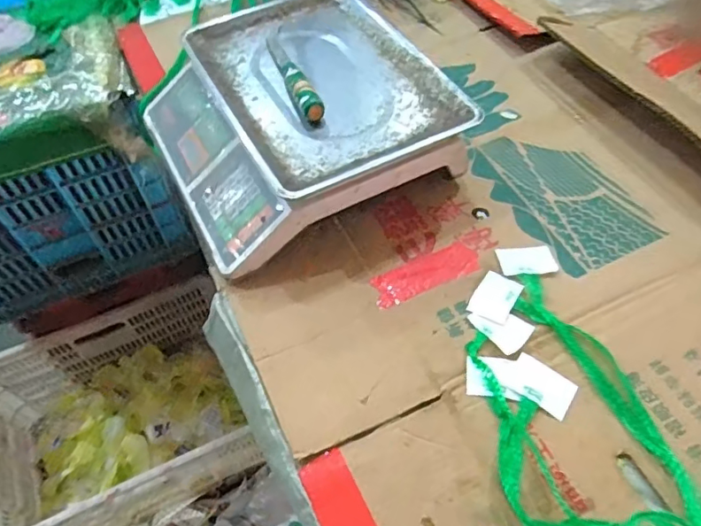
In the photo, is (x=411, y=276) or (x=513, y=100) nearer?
(x=411, y=276)

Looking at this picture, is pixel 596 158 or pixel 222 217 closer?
pixel 222 217

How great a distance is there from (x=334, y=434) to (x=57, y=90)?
2.171 feet

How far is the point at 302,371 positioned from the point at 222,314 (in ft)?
0.37

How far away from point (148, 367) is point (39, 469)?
337mm

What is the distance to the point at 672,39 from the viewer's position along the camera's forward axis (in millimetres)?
804

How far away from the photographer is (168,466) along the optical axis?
994 millimetres

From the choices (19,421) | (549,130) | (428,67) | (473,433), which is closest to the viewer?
(473,433)

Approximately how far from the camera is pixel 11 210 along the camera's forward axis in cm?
86.4

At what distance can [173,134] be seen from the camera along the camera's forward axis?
2.183ft

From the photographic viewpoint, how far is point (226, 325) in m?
0.55

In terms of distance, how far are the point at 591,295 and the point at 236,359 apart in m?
0.37

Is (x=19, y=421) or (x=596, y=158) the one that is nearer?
(x=596, y=158)

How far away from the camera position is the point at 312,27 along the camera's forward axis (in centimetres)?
69.4

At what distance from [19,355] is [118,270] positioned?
0.31m

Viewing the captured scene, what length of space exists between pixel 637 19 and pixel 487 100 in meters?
0.32

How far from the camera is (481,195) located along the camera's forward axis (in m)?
0.64

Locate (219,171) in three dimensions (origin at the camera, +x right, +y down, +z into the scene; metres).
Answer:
(-0.153, -0.106, 0.608)

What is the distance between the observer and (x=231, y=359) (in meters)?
0.54

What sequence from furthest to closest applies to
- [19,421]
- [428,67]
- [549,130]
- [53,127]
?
[19,421]
[53,127]
[549,130]
[428,67]

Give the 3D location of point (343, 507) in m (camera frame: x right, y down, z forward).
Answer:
(-0.006, 0.205, 0.438)

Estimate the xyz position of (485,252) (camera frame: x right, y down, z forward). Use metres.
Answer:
(0.150, -0.011, 0.587)

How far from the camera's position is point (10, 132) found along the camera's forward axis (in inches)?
29.64
